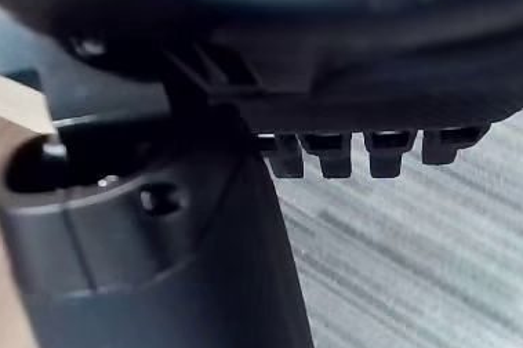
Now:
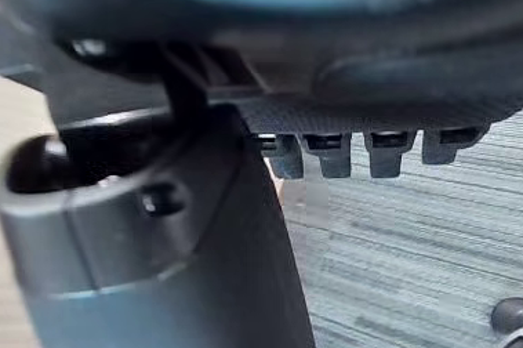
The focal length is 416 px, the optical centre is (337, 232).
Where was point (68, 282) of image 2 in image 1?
on the gripper
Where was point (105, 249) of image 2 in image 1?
on the gripper
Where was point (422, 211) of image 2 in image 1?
hidden
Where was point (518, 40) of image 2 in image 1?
on the gripper
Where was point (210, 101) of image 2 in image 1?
on the gripper
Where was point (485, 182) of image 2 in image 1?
hidden
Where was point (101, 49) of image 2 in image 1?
on the gripper
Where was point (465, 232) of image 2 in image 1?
hidden
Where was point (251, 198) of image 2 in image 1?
on the gripper
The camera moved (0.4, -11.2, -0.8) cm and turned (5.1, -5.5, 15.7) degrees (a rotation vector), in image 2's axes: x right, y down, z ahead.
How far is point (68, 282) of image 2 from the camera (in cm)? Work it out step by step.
Same point in image 1: it moves with the camera, so can't triangulate
Depth by eye ~ 5.0 cm
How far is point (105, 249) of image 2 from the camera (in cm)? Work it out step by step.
Same point in image 1: it moves with the camera, so can't triangulate
Depth by eye ~ 4.9 cm
